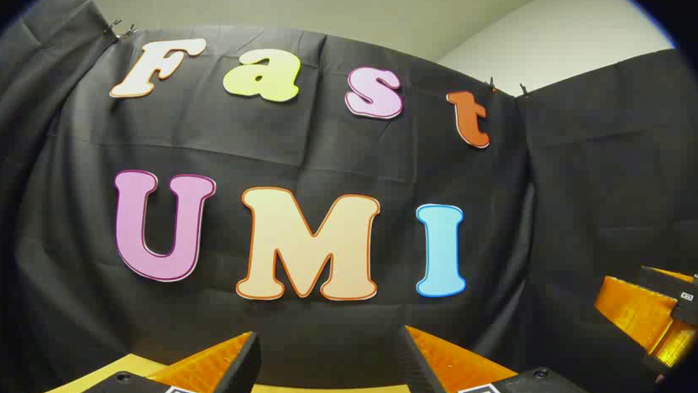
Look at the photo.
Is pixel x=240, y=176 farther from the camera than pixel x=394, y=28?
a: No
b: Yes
a
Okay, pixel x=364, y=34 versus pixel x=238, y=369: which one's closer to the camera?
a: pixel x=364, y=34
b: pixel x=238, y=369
b
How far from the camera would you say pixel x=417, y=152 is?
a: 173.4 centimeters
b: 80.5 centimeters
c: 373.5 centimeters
b
